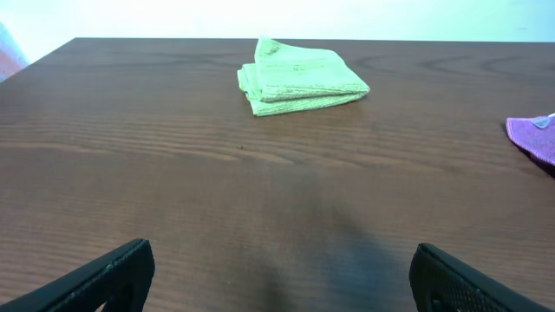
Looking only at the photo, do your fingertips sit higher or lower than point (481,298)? The fingertips are higher in the photo.
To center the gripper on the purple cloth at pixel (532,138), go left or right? With the gripper as reference, the purple cloth at pixel (532,138) sits to the right.
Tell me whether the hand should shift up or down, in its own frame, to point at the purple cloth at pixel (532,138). In the gripper's frame, the vertical direction toward the purple cloth at pixel (532,138) is down.
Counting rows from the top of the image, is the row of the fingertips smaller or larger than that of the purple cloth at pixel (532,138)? The row number is larger for the fingertips.
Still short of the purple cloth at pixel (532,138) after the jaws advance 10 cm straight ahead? yes
